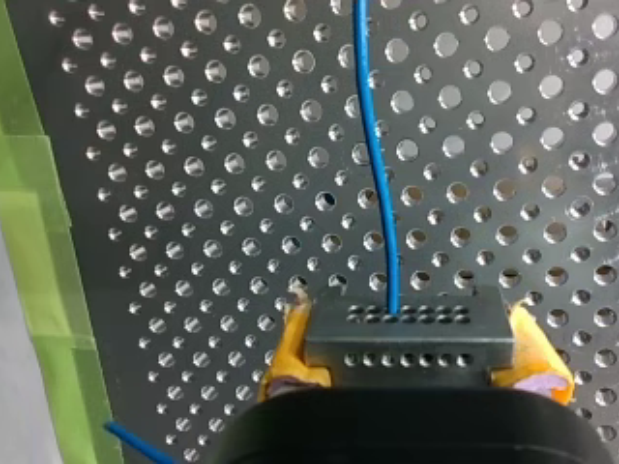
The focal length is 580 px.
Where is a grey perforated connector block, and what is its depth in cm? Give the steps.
Position in the image: (438, 345)
Edges: (306, 339), (511, 336)
Span in the image = sqrt((511 - 306)^2 + (339 - 336)^2) = 205 px
Physical span ≈ 4.1 cm
Depth = focal length * physical span / span in the image = 580 * 4.1 / 205 = 11.6 cm
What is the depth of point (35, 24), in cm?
26.0
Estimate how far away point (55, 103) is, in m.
0.27
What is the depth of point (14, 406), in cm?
34.5
